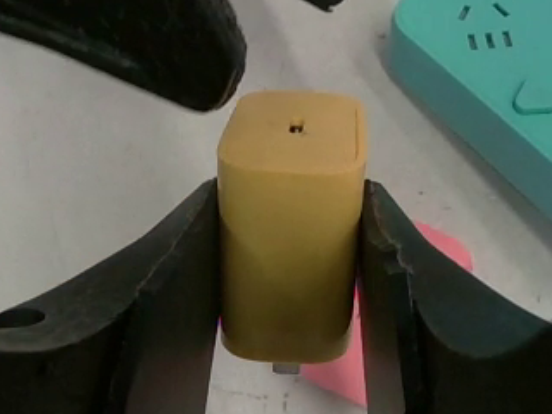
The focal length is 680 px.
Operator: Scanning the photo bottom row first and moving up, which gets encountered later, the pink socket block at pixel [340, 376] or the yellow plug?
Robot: the yellow plug
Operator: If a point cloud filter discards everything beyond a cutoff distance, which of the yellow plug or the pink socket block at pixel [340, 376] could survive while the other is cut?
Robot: the yellow plug
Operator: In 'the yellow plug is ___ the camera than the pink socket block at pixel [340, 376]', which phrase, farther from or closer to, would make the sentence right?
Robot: closer to
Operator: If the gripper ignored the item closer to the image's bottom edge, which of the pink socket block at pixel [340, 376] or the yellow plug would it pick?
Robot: the yellow plug
